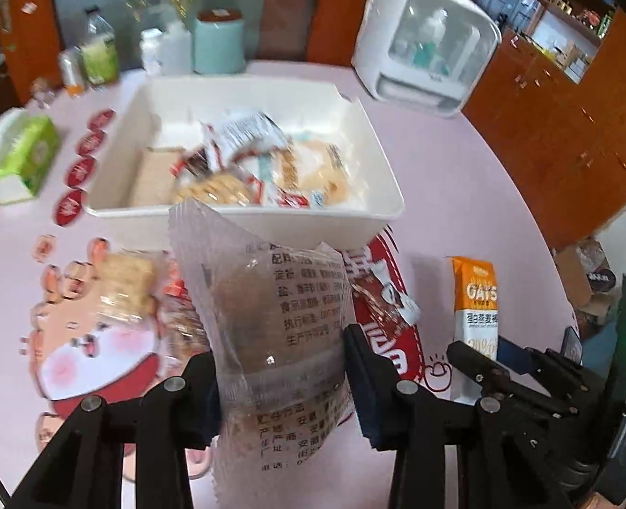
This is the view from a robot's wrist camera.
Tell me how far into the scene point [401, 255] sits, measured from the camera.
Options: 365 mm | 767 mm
365 mm
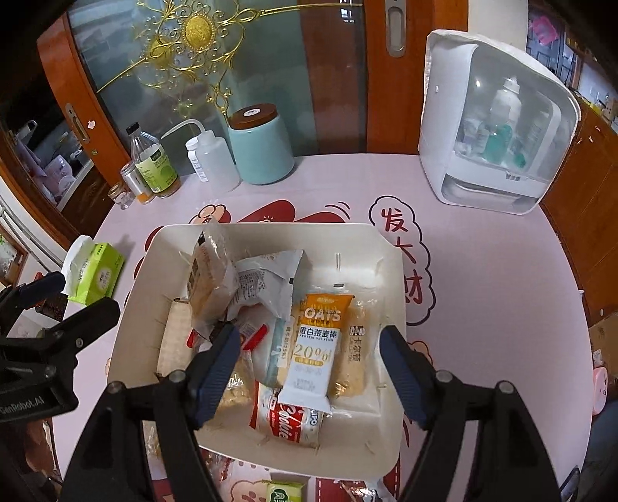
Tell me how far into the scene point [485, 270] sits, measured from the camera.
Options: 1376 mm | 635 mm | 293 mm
293 mm
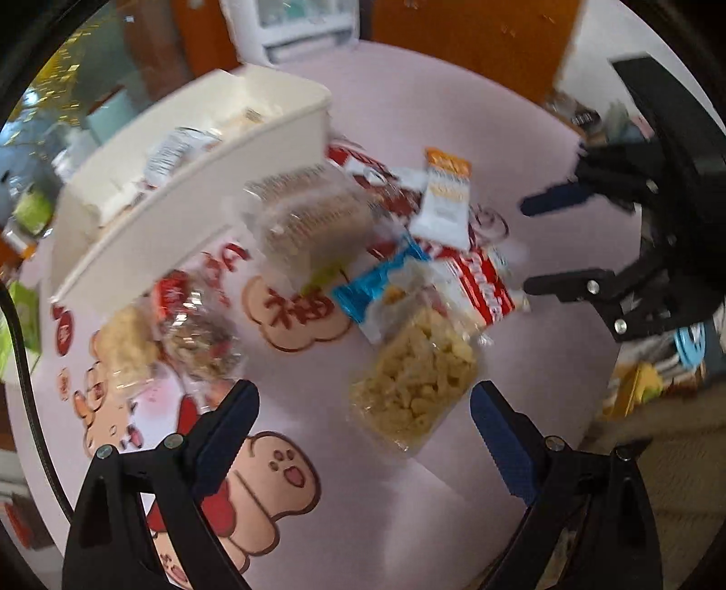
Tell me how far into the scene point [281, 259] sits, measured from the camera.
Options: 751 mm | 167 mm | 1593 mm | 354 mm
167 mm
